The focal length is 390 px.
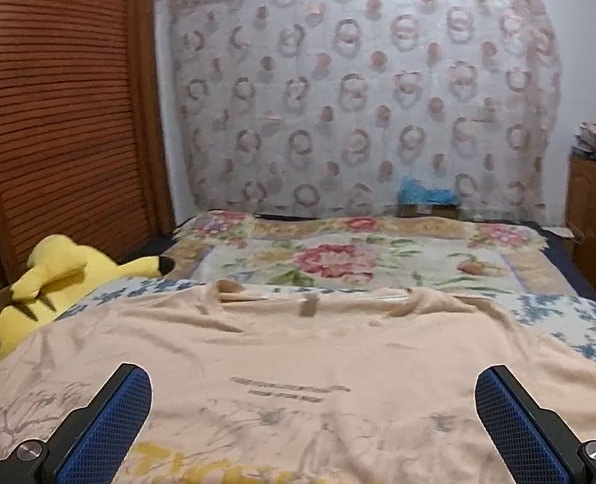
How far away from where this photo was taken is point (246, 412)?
24.3 centimetres

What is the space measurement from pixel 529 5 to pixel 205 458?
2.443 m

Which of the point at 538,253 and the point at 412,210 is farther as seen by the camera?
the point at 412,210

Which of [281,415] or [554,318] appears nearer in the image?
[281,415]

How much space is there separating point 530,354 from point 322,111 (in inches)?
81.73

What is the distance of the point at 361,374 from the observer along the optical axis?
268mm

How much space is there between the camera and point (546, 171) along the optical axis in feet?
6.288

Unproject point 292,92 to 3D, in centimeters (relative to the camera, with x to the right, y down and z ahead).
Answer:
(-3.7, -84.8, 216.9)

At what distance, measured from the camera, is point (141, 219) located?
144.8 centimetres

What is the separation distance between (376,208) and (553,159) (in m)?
1.084

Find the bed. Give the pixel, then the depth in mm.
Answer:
[592,326], 312 mm

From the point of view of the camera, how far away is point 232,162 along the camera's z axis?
238.4cm

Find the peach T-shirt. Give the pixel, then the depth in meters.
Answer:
(316,370), 0.279 meters

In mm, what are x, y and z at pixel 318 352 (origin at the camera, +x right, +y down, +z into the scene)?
(16, 85, 300)

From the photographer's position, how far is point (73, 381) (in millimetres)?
270

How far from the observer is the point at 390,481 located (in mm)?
176

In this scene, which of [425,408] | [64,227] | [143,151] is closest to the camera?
[425,408]

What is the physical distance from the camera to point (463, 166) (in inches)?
80.71

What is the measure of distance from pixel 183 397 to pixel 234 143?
7.270 ft
